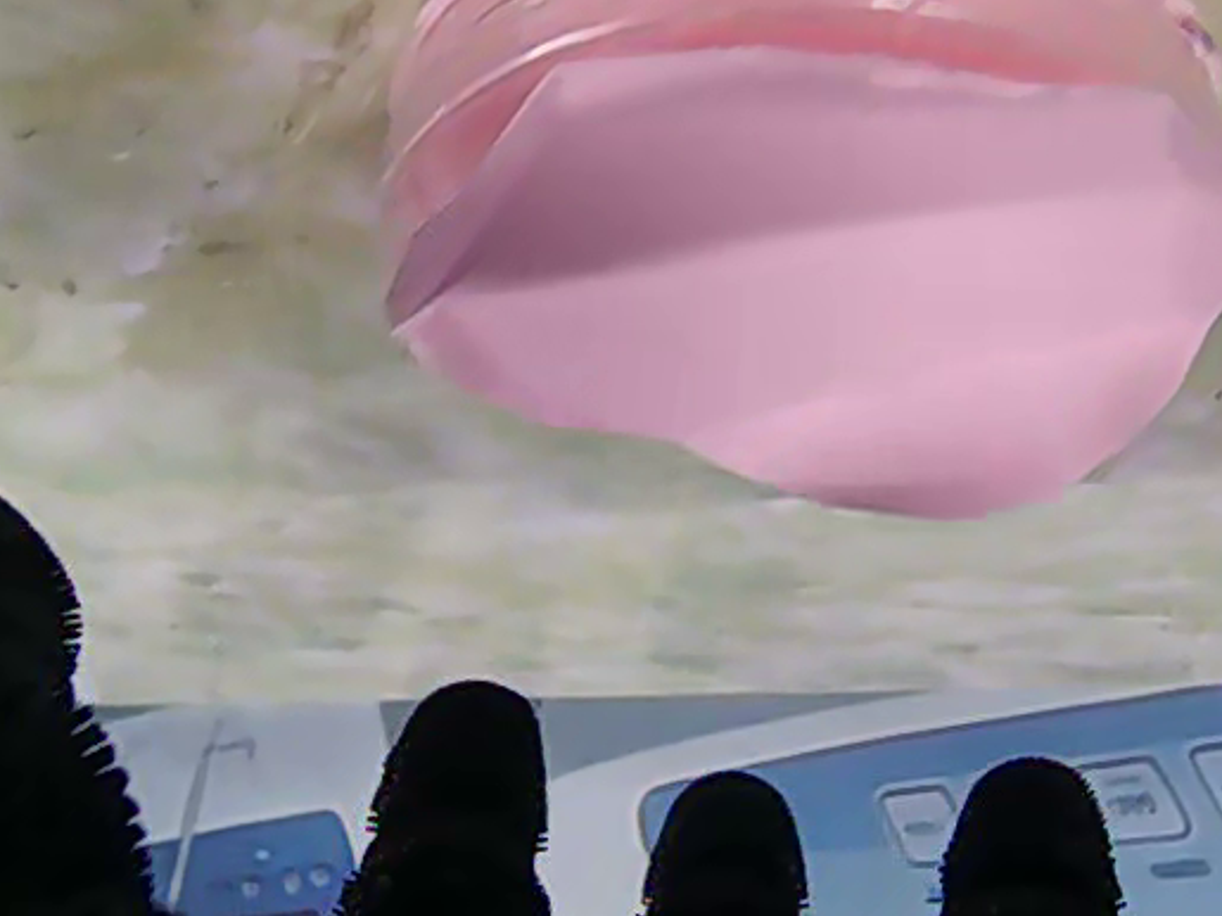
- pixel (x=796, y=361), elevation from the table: 0.022 m.
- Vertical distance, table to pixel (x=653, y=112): 0.017 m.
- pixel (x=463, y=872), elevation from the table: 0.076 m.
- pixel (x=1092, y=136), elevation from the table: 0.017 m.
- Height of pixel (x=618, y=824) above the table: 0.036 m.
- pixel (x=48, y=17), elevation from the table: 0.000 m.
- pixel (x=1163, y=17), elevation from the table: 0.000 m.
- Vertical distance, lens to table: 0.085 m.
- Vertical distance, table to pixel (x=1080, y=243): 0.018 m.
